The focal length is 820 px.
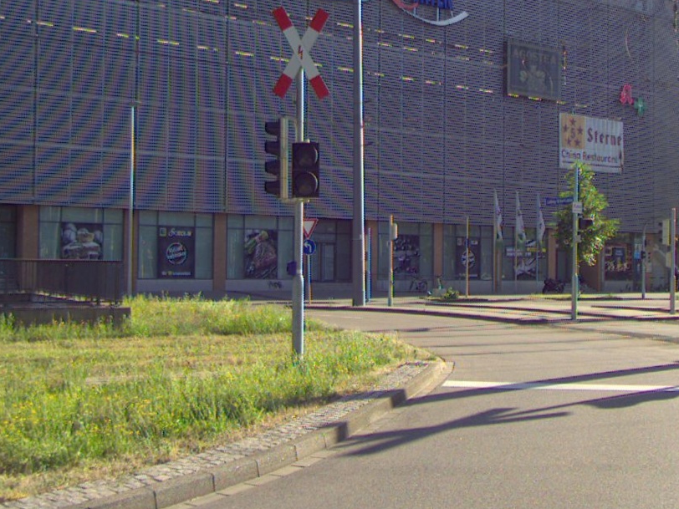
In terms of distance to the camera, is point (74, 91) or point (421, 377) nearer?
point (421, 377)

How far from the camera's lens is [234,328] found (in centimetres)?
1895

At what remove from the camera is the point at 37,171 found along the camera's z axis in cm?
4281

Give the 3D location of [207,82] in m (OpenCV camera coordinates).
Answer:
(-7.66, -9.63, 47.75)

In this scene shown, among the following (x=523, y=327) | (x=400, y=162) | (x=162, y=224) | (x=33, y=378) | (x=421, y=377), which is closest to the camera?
(x=33, y=378)

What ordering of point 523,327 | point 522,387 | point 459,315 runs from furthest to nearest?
point 459,315
point 523,327
point 522,387

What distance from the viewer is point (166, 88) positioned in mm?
46469

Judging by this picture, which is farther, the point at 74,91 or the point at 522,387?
the point at 74,91

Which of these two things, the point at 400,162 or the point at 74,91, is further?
the point at 400,162

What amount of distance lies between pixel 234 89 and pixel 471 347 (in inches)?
1432

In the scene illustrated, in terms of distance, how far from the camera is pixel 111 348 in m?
13.8

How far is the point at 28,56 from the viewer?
140ft

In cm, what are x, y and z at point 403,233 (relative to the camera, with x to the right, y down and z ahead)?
(430, -138, 5545)

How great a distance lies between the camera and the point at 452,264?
189 feet

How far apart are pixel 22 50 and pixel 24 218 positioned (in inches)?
331

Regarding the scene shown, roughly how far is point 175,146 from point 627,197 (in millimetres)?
38319

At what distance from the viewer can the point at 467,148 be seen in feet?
189

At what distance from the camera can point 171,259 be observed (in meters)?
47.2

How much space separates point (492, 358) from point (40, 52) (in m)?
36.8

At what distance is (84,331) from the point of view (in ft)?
55.9

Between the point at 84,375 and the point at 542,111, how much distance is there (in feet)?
180

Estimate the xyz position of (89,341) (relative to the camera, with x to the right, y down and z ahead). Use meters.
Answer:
(-4.60, 1.53, 15.18)

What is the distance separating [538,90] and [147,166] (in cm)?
2978
